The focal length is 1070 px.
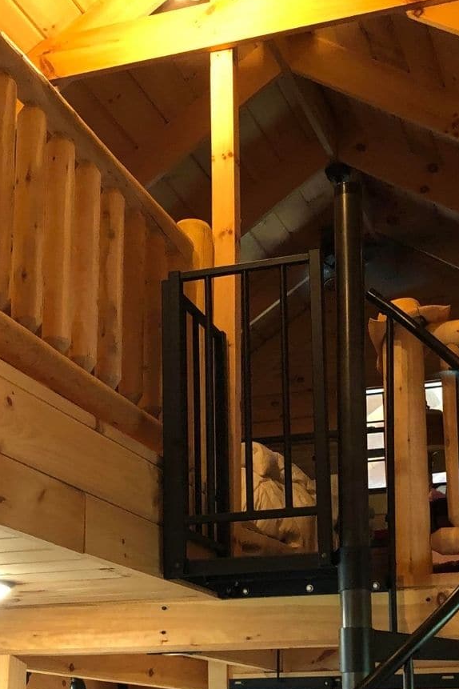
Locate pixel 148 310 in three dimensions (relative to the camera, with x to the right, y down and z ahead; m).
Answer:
(-0.24, -0.10, 3.22)

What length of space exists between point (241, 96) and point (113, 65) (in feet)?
2.59

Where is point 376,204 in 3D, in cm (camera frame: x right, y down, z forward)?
(90, -84, 676)

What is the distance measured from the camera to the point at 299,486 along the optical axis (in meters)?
4.07

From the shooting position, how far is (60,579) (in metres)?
3.00

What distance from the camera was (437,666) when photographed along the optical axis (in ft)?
15.4

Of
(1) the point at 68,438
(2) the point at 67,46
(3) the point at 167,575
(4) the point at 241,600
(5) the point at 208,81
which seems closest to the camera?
(1) the point at 68,438

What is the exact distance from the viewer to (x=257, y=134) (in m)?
6.45

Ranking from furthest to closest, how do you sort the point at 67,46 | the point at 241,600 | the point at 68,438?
1. the point at 67,46
2. the point at 241,600
3. the point at 68,438

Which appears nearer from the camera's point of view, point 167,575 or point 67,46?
point 167,575

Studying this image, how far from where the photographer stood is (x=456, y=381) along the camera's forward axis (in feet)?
10.6

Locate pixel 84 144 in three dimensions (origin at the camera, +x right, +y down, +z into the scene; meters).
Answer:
(-0.37, -0.50, 2.79)

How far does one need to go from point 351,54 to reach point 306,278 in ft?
7.40

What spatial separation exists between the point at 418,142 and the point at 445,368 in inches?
86.7

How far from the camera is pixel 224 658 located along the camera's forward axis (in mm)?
4785

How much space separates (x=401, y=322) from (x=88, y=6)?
2.51 m

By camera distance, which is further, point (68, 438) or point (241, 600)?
point (241, 600)

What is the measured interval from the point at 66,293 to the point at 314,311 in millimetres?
748

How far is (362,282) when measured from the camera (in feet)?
10.2

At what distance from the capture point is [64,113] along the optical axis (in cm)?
269

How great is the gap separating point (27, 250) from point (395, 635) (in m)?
1.35

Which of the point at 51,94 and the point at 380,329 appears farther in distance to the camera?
the point at 380,329

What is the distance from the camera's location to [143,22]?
4.54m
